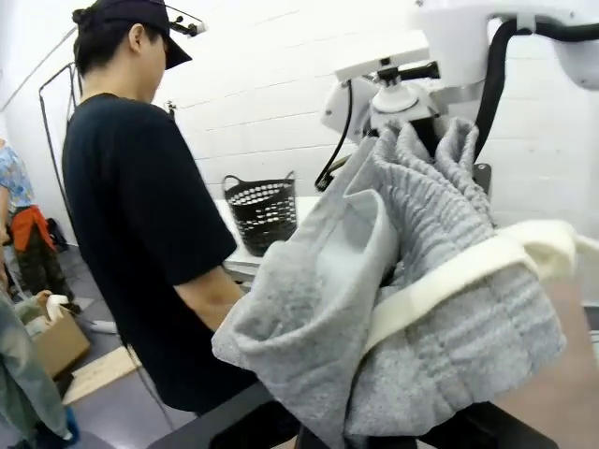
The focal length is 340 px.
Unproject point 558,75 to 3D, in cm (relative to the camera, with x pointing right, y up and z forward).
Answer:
(122.9, 72.7, 113.7)

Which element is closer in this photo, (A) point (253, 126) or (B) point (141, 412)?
(B) point (141, 412)

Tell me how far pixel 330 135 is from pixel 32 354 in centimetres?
201.1

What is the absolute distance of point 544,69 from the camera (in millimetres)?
1165

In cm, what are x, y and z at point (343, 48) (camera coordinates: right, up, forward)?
(22.9, 92.8, 155.9)

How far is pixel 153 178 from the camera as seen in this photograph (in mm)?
386

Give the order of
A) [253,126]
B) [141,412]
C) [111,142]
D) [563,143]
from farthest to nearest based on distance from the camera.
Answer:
[253,126]
[141,412]
[563,143]
[111,142]

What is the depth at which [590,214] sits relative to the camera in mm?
1320

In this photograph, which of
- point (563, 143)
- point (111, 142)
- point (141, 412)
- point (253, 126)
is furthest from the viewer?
point (253, 126)

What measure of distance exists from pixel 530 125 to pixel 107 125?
5.606 ft

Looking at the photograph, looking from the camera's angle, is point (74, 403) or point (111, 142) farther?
point (74, 403)

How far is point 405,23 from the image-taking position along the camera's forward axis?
1.386m

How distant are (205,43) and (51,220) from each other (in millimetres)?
3802

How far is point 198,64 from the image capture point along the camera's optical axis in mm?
1918

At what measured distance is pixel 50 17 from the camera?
91.79 inches

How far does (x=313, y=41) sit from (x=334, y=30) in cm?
13.2

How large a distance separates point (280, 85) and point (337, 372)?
1898 mm

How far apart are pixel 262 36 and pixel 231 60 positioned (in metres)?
0.253

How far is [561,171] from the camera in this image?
4.364 feet

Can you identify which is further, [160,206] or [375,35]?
[375,35]

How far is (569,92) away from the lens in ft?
3.745

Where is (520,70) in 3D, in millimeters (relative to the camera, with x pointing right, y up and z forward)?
(1050, 747, 1227)

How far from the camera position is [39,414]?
1256 millimetres
